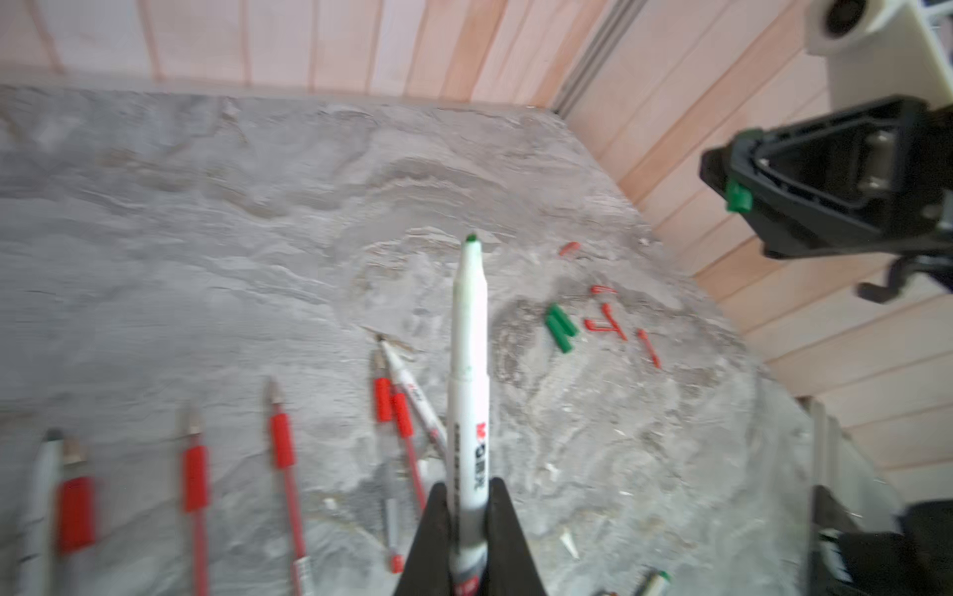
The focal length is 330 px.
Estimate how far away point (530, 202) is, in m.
0.472
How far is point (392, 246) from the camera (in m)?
0.321
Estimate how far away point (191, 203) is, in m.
0.252
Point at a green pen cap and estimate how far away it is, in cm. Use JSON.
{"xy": [738, 197], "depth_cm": 16.4}
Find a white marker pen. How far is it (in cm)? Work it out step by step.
Location: (467, 361)
Edges: (447, 415), (489, 415)
Size in the image = 489 - 447 = 42 px
True size ≈ 1.1 cm
Distance = focal length × true size / size in the image = 330 × 1.1 / 42 = 8.6 cm
